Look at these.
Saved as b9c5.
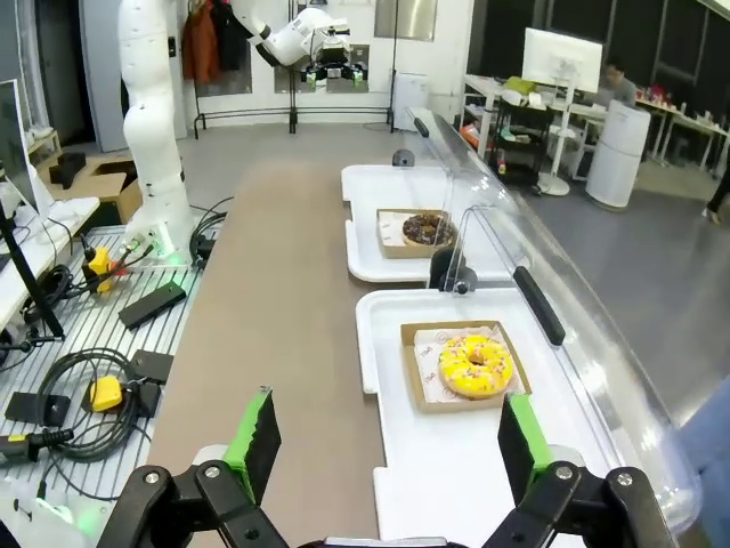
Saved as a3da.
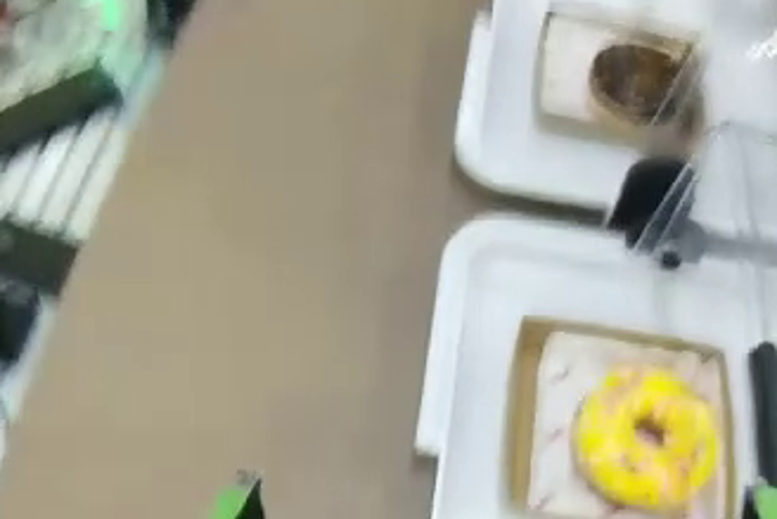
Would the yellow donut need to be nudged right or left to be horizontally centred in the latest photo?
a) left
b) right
a
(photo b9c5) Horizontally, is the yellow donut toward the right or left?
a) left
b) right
b
